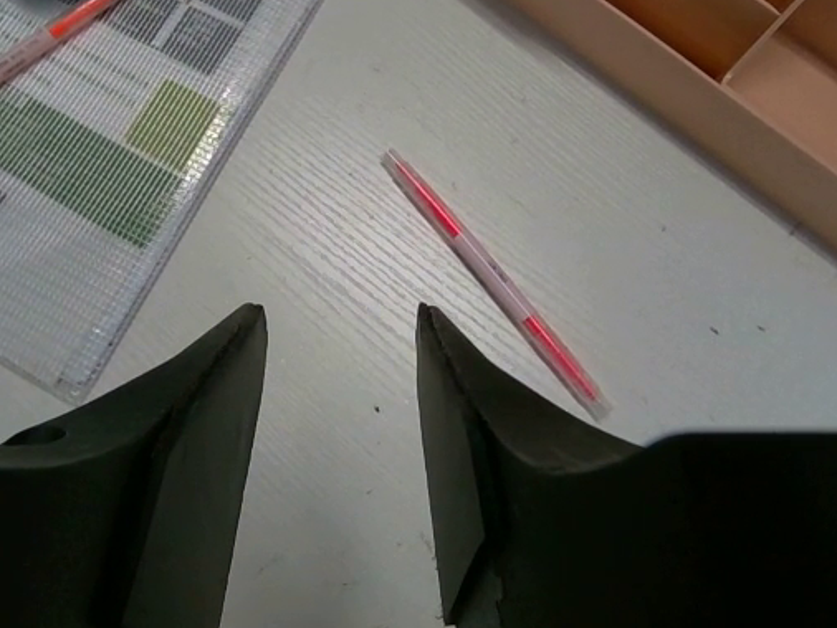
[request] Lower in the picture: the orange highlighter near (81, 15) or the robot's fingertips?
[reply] The robot's fingertips are lower in the picture.
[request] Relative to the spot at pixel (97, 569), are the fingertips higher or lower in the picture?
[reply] The fingertips are higher in the picture.
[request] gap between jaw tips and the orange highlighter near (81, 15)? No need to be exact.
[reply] About 26 cm straight-line.
